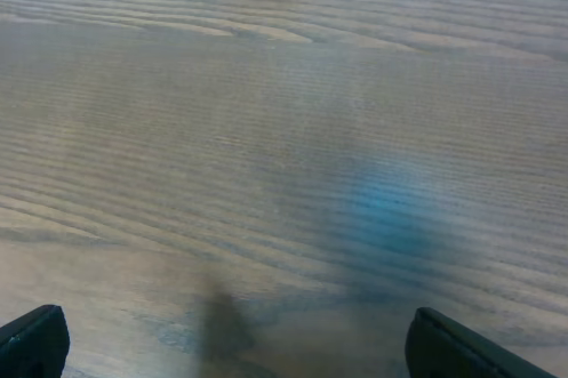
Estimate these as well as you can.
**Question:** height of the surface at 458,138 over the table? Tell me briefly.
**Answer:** The surface at 458,138 is 0.0 centimeters above the table.

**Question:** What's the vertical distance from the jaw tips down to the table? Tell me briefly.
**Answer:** To bring its tips level with the table, the hand must descend 8.9 centimeters.

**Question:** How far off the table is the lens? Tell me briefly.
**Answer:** The lens's height over the table is 18.8 centimeters.

